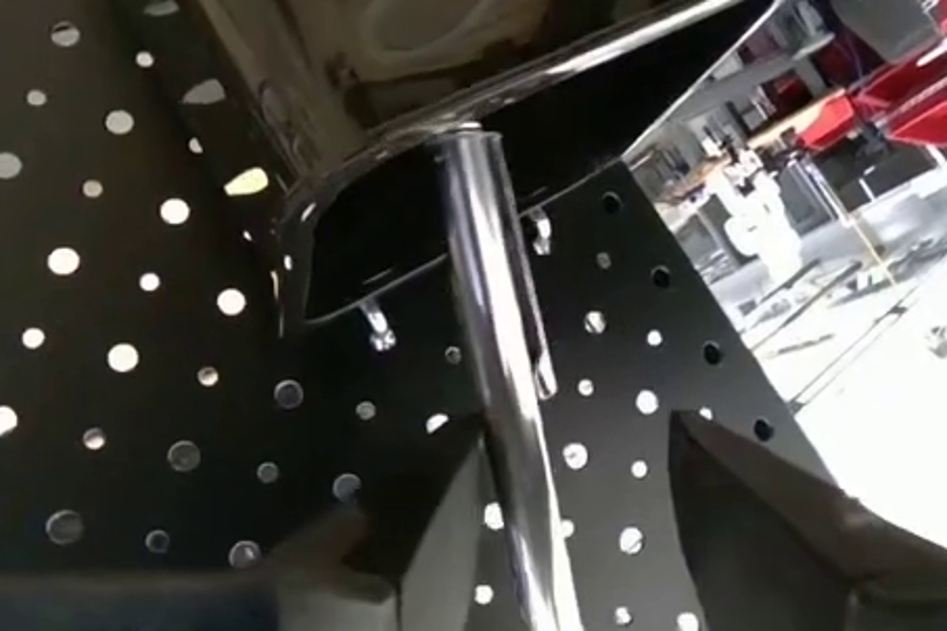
### Estimate the sideways and vertical offset of the chrome shaft located at (504, 356) from the gripper's line of sight. I need it in mm. Tell me briefly.
11 millimeters to the left and 15 millimeters up.

### Move the end effector until it points at the bent chrome holder located at (525, 82) — how far in each direction, sideways and vertical? I need it in mm. Reply in plain English.
8 millimeters to the left and 53 millimeters up to line up with the bent chrome holder located at (525, 82).

### In this picture, how far from the camera is the bent chrome holder located at (525, 82)? I need it in mm. Answer in a sentence.
I'd say 91 millimeters.

